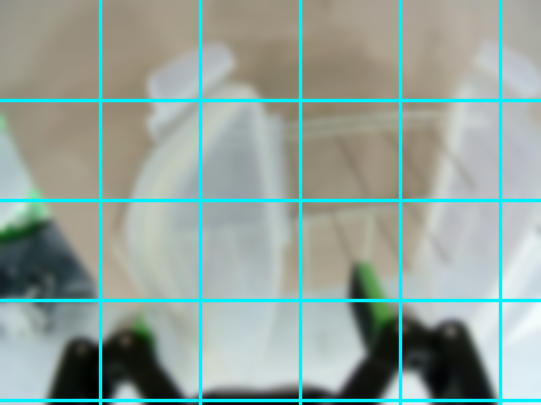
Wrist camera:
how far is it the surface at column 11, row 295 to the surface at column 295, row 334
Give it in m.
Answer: about 1.488 m
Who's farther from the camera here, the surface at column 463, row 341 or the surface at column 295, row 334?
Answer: the surface at column 295, row 334
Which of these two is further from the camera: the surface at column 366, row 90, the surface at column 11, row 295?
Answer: the surface at column 11, row 295
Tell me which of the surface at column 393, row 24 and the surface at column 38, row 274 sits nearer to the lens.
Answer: the surface at column 393, row 24
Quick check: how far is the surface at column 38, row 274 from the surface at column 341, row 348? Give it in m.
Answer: about 1.651 m
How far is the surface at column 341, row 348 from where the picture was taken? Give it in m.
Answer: about 1.247 m
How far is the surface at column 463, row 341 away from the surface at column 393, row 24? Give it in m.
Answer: about 0.205 m
